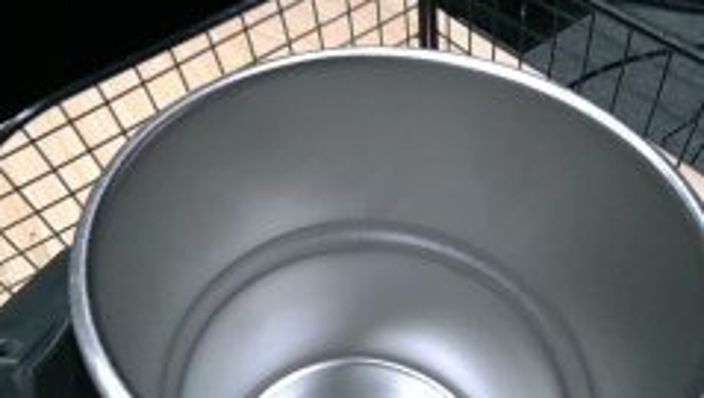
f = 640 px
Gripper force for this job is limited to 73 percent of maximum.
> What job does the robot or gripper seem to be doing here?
It isn't clear from this one view, but the camera is held close over an open metal container, perhaps to reach into it or handle it.
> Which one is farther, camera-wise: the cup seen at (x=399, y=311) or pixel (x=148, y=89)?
pixel (x=148, y=89)
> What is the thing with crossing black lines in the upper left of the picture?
It is a black wire mesh, like the side of a basket or rack, with a light wood-coloured surface showing through it.
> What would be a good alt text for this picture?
A view down into a shiny, round metal container with black wire mesh behind it.
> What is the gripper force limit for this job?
The gripper force is limited to 73 percent of maximum.
